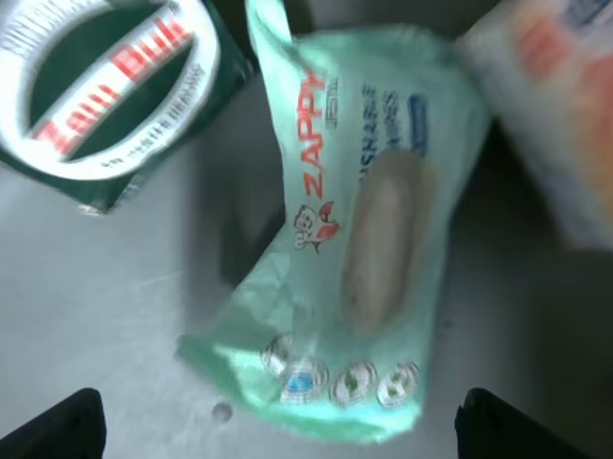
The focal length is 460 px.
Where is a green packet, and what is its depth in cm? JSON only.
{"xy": [311, 350], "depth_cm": 11.3}
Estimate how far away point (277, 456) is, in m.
0.156
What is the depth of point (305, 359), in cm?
11.3
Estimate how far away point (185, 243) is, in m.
0.149
